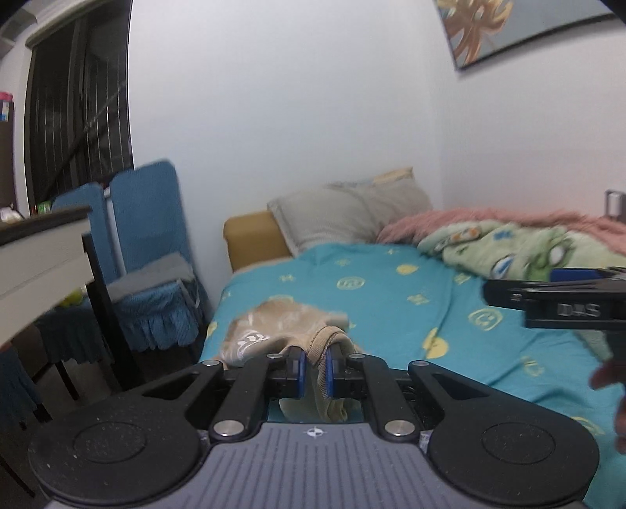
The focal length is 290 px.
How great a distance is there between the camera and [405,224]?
1060 millimetres

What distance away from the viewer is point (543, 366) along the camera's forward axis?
1.131ft

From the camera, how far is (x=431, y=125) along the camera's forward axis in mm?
1298

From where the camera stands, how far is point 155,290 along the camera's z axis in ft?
3.043

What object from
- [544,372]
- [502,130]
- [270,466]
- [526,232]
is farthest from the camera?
[502,130]

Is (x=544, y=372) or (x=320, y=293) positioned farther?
(x=320, y=293)

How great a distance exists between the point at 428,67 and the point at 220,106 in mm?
1067

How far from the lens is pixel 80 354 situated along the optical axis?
0.889 metres

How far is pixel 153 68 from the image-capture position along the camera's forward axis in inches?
40.07

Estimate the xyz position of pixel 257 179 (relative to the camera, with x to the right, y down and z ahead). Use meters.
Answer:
(-0.265, -0.426, 1.264)

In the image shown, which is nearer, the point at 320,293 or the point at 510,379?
the point at 510,379

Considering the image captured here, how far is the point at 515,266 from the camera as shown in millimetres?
586

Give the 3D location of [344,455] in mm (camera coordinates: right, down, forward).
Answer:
(6, 38, 52)

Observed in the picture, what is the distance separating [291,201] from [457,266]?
0.701m

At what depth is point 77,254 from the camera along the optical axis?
1.797ft

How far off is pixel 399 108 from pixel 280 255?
37.06 inches

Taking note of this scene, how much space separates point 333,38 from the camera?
1.107 m

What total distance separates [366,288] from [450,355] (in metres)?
0.347

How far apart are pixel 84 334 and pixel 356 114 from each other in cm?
154.2

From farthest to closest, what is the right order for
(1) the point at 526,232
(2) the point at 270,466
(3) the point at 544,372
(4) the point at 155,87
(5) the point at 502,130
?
(4) the point at 155,87, (5) the point at 502,130, (1) the point at 526,232, (3) the point at 544,372, (2) the point at 270,466

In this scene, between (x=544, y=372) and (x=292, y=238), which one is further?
(x=292, y=238)

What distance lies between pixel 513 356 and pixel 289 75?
4.540ft

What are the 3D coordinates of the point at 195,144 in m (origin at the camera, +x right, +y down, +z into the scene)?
(-0.560, -0.597, 1.183)
